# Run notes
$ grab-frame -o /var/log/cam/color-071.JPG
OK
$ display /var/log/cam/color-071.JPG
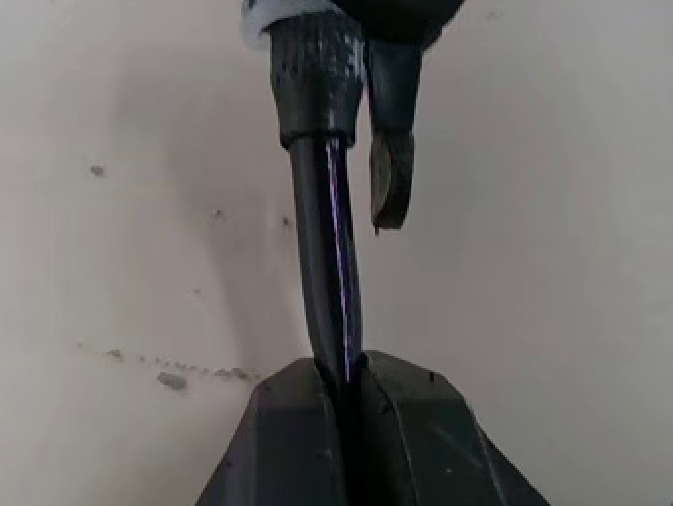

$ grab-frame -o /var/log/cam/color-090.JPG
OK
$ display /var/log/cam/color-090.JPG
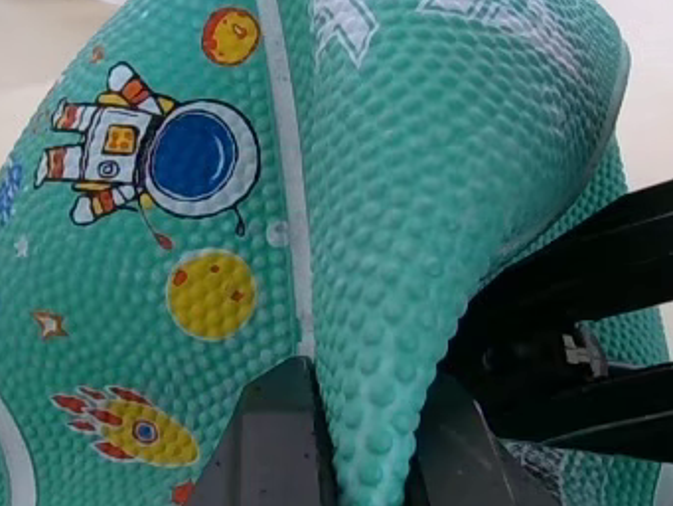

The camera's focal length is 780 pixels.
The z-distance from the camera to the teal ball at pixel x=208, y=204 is 11.5 cm.
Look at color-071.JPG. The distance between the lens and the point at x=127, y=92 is 12.4 cm.
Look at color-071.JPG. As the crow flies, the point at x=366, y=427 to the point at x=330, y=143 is 3.6 cm.
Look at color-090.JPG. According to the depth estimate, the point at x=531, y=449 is 13.3 cm from the camera.
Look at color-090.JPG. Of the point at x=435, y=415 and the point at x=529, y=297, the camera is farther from the point at x=529, y=297.
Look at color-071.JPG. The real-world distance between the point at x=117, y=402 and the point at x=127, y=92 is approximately 5.2 cm.
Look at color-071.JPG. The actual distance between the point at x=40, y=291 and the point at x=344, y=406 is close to 4.9 cm.
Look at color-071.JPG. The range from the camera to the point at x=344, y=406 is 8.8 cm.
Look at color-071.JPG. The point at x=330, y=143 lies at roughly 9.8 cm from the camera.
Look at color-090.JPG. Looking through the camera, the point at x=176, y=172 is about 11.6 cm away.
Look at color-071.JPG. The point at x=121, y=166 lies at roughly 11.8 cm from the camera.
